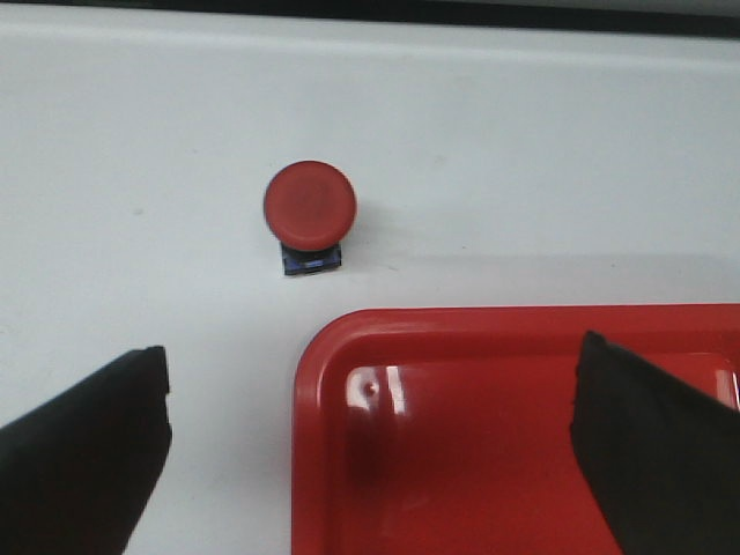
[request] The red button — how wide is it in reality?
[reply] 38 millimetres
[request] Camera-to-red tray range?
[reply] 295 millimetres
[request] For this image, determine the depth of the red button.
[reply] 237 millimetres
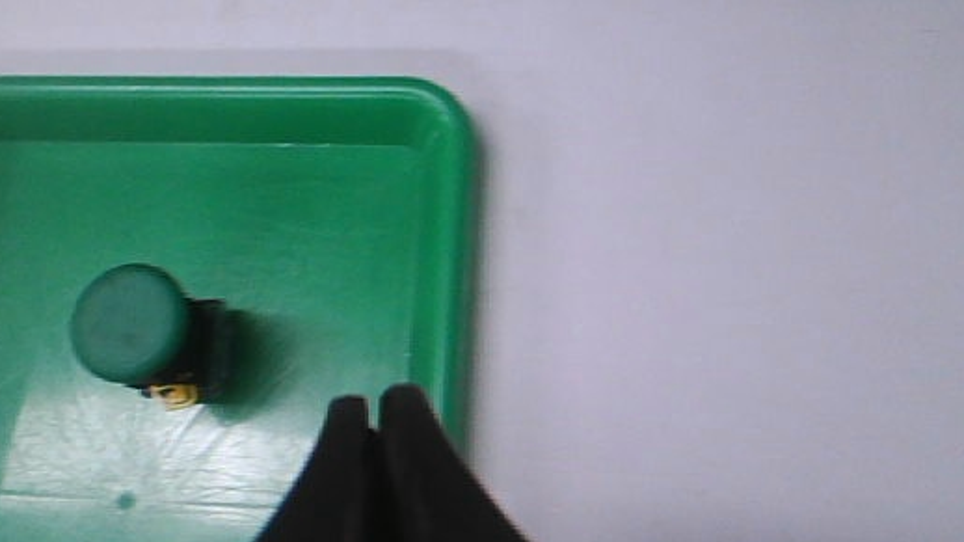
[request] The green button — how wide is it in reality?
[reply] 38 millimetres
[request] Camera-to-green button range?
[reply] 298 millimetres
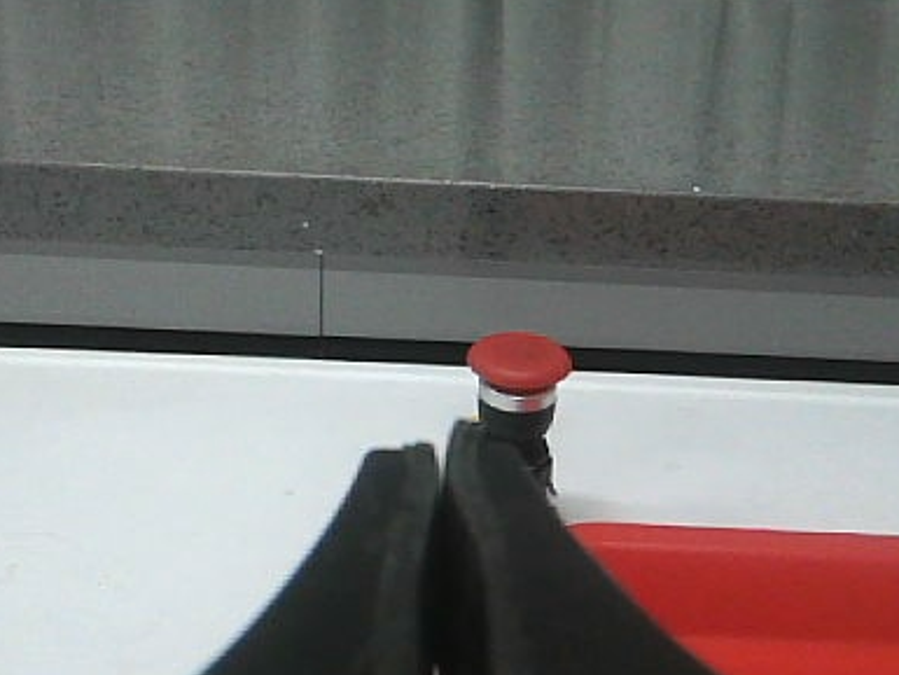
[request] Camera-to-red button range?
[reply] 414 millimetres
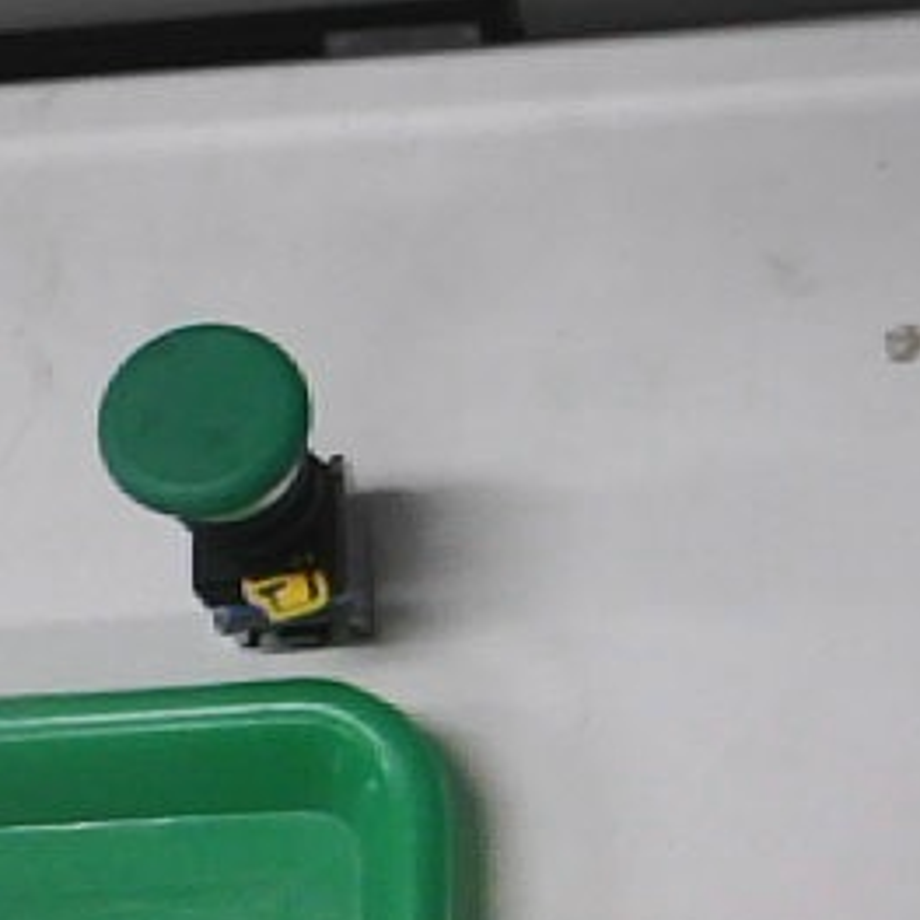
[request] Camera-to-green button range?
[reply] 306 millimetres
